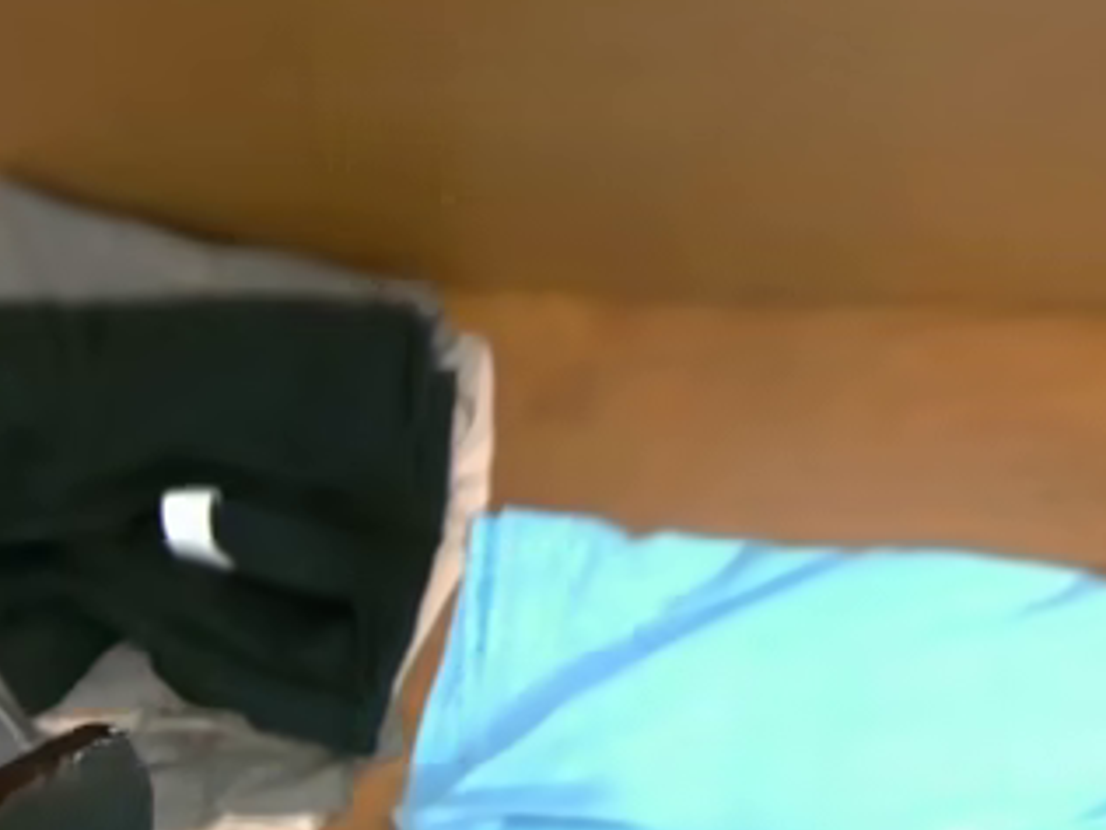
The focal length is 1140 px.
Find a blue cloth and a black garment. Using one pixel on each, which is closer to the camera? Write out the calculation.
Blue cloth: at (824, 782), depth ≈ 53.4 cm
Black garment: at (71, 407), depth ≈ 47.1 cm
Compare the depths: 47.1 < 53.4
Closer: black garment
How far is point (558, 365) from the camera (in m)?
0.633
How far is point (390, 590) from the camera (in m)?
0.463
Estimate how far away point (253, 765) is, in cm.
47.3
